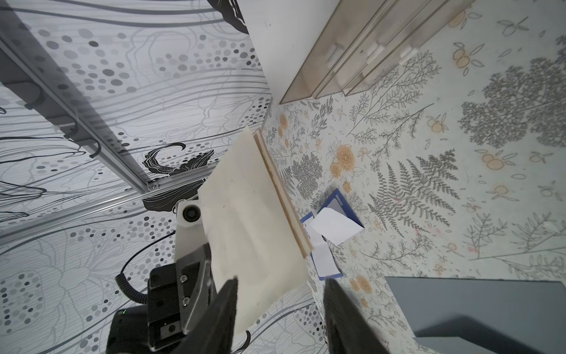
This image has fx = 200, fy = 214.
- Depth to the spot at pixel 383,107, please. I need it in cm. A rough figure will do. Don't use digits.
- Twenty-seven centimetres.
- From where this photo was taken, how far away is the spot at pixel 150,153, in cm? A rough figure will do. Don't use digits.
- Fifty-seven centimetres.
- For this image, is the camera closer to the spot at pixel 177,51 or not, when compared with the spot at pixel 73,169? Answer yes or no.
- Yes.
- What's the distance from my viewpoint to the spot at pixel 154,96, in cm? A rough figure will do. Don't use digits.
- Forty-two centimetres.
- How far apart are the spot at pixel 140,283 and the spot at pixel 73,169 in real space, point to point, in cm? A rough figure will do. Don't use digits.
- Thirty-eight centimetres.
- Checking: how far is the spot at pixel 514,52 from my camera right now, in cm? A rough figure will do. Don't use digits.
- Sixteen centimetres.
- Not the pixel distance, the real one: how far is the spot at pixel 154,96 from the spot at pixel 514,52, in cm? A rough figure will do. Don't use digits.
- Fifty-two centimetres.
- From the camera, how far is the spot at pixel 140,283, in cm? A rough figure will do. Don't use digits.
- Sixty-five centimetres.
